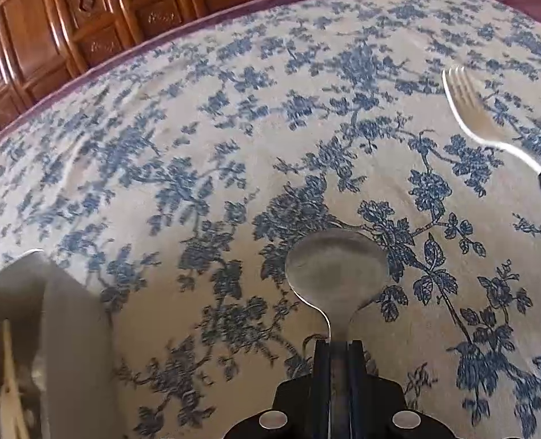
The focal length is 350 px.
Measure the spot at (x=86, y=65) to the spot at (x=289, y=390), straight line.
A. 130 cm B. 594 cm C. 277 cm D. 61 cm

A. 130 cm

Please give distance of the spot at (x=263, y=188) from the spot at (x=188, y=236).
A. 5 cm B. 24 cm C. 11 cm

A. 5 cm

If you measured straight from the spot at (x=484, y=51) to the spot at (x=221, y=39) with a ruler, what would you get?
A. 71 cm B. 328 cm C. 152 cm D. 33 cm

D. 33 cm

